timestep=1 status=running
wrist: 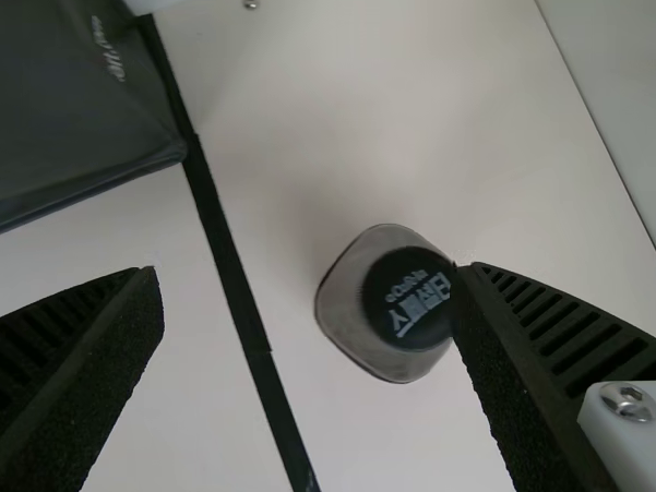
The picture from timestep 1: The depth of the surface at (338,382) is 31cm.
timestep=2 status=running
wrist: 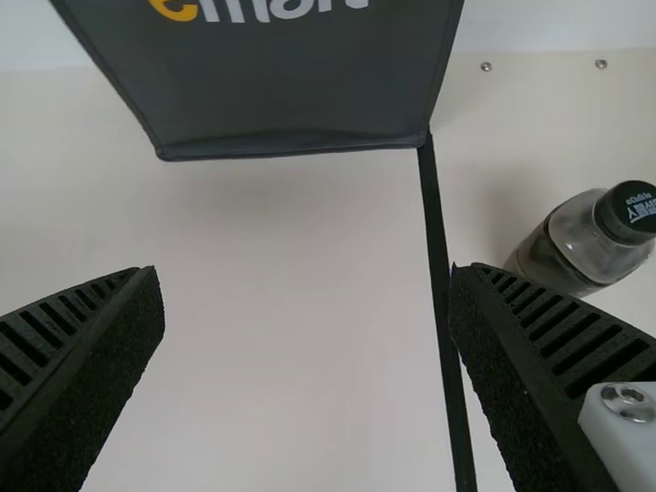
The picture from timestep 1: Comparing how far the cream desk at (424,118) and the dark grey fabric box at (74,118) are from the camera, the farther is the cream desk.
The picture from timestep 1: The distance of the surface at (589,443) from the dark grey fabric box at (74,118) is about 28cm.
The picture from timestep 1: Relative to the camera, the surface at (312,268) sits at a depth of 32cm.
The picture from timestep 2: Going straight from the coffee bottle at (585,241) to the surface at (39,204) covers 52cm.
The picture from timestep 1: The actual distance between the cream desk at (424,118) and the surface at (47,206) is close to 29cm.
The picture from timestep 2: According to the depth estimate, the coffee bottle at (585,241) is 29cm from the camera.
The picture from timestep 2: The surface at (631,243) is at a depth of 27cm.
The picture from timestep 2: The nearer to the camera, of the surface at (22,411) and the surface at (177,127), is the surface at (22,411).
